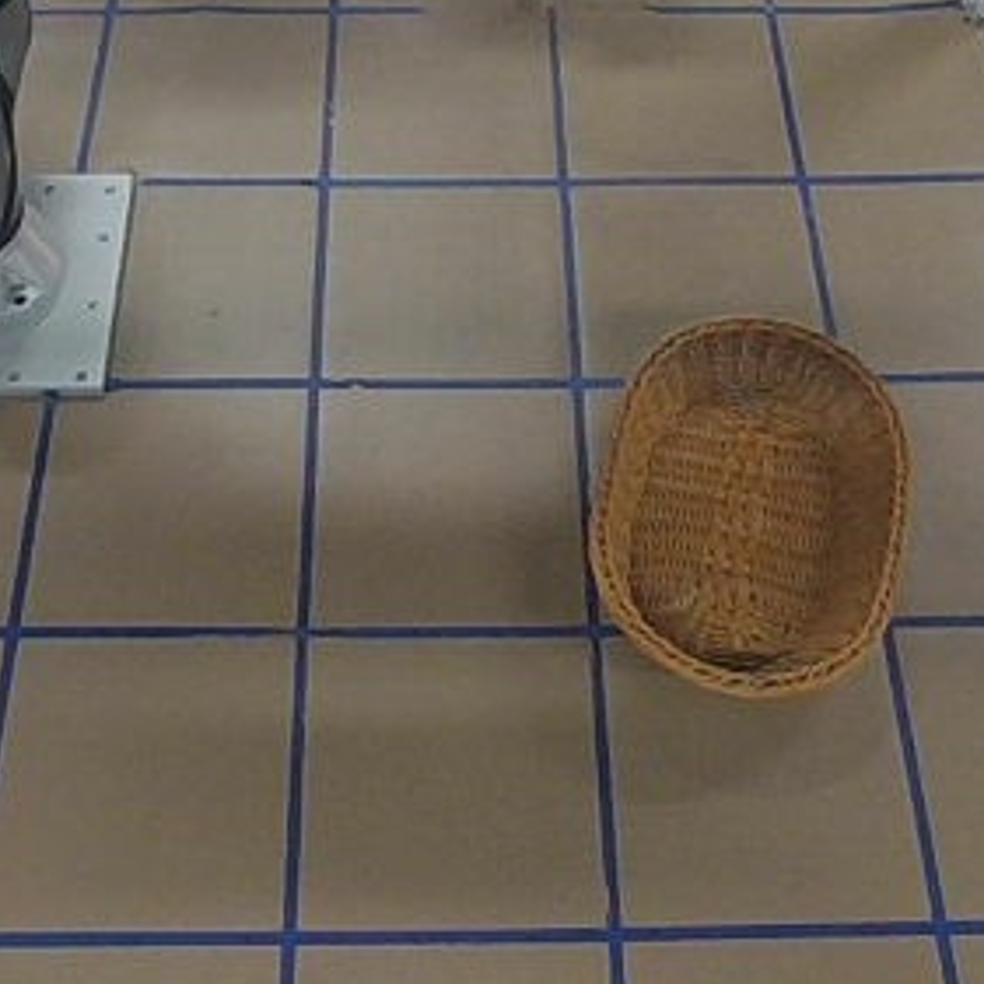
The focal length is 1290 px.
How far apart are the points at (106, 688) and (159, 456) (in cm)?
21.6
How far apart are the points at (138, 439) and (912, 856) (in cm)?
72.4
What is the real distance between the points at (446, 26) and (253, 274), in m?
0.38
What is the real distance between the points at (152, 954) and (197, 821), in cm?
9.9
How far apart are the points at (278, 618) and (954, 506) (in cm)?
58.7
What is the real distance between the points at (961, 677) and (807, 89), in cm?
64.6
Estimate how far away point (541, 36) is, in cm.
140.1
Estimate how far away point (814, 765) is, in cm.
100.6
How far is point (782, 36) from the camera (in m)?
1.40
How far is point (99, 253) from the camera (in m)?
1.24
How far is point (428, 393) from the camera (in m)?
1.18
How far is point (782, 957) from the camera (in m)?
0.94
